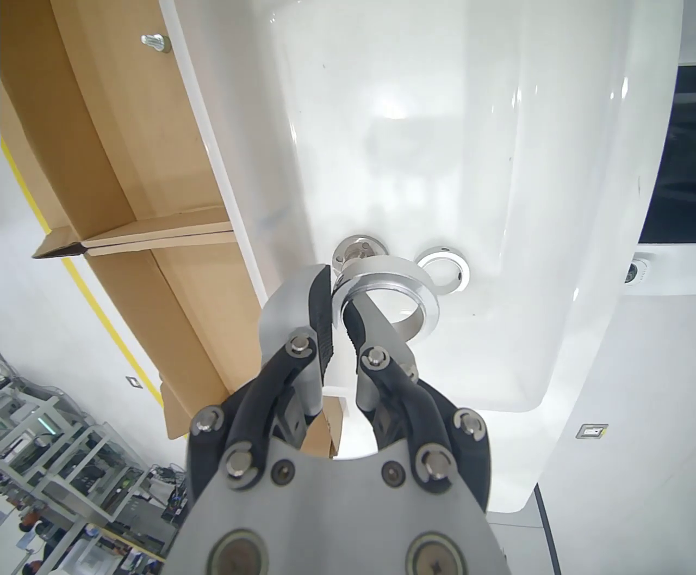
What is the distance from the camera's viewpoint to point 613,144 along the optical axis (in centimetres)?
16.5

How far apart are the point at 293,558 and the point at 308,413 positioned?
0.161ft

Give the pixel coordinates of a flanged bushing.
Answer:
(359, 252)

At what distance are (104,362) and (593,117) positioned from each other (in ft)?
9.067

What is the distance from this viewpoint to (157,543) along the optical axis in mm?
2674

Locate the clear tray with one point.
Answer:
[570, 163]

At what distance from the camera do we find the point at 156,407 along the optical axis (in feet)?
6.945

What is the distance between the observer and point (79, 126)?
23.7 centimetres

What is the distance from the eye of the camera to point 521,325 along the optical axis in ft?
0.831

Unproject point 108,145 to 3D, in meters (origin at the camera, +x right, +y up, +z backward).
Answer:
(-0.243, 0.154, -0.256)

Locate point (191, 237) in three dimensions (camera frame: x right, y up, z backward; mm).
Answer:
(-121, 44, -209)

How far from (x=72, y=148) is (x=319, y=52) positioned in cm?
25.7

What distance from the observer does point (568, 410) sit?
0.299 m

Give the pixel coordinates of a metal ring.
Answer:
(402, 294)

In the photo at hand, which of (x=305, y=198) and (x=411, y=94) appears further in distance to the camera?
(x=305, y=198)

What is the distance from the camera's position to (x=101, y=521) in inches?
104.27

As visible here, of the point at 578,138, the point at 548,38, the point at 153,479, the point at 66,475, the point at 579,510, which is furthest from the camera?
the point at 153,479

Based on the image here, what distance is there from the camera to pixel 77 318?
5.583 ft

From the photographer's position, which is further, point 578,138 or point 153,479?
point 153,479

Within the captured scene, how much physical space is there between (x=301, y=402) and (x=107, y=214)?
324 millimetres
